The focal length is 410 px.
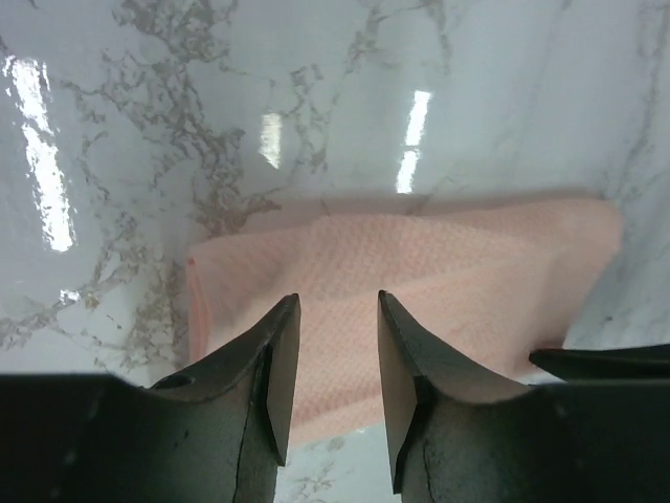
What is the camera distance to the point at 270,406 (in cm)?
8.8

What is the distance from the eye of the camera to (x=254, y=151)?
161 millimetres

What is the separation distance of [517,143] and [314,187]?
0.369 feet

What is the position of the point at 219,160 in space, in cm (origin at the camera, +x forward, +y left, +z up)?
(15.7, 4.7, 3.5)

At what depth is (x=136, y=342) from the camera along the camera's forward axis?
0.178 meters

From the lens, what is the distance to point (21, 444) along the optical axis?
0.103 ft

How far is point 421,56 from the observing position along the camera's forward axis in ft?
0.557

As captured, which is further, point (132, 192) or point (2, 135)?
point (132, 192)

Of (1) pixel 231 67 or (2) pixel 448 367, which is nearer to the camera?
(2) pixel 448 367

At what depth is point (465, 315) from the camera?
0.243 m

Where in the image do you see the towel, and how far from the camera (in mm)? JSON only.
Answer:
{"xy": [440, 262], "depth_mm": 215}

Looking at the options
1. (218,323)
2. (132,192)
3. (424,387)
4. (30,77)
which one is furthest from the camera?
(218,323)

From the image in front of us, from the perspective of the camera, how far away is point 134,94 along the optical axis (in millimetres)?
136

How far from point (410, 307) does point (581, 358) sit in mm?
143

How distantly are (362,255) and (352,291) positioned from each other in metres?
0.019

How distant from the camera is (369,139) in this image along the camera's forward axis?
0.583ft

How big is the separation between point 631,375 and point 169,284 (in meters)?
0.283

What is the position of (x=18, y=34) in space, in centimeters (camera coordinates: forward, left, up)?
(11.8, 9.4, 6.4)
